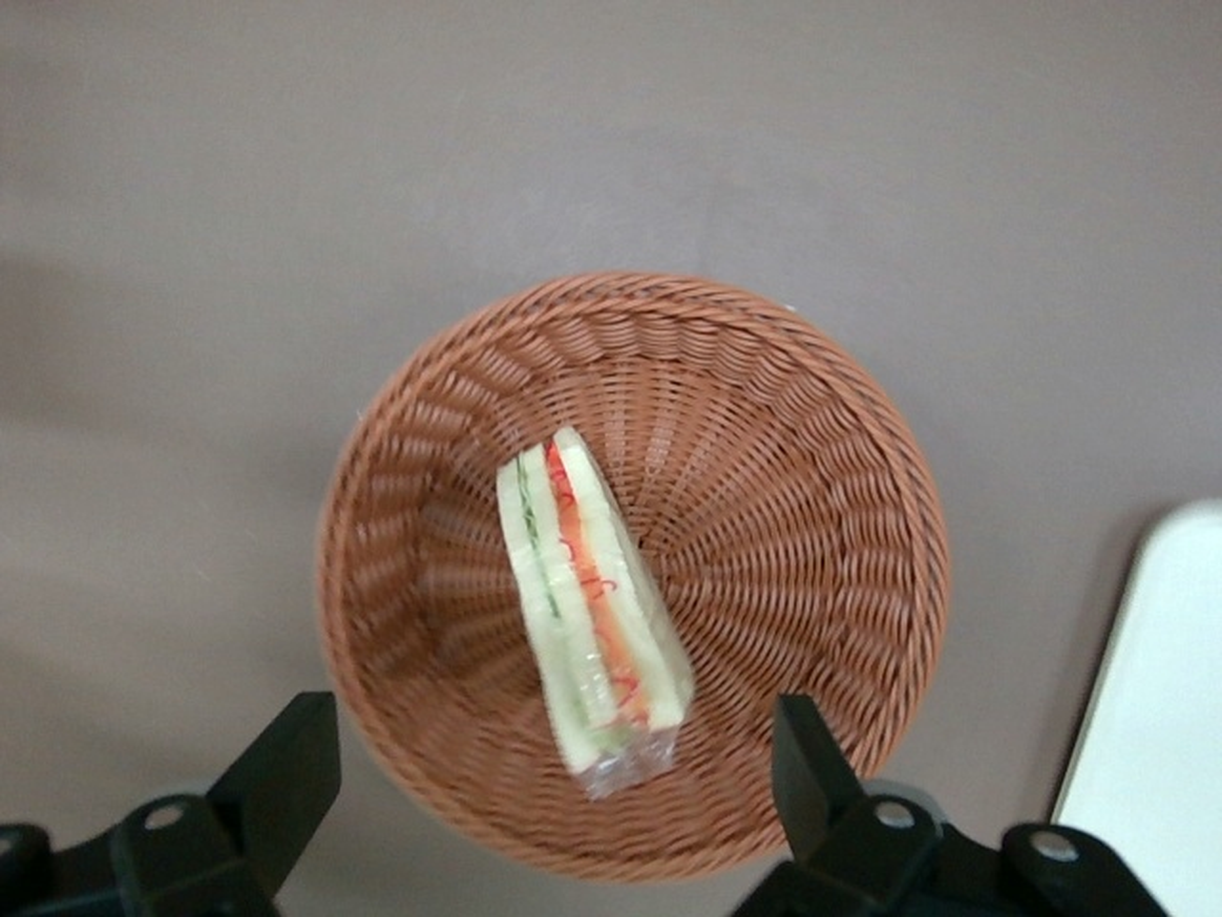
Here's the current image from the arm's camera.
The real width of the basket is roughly 11.3 inches.
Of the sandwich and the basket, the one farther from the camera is the basket.
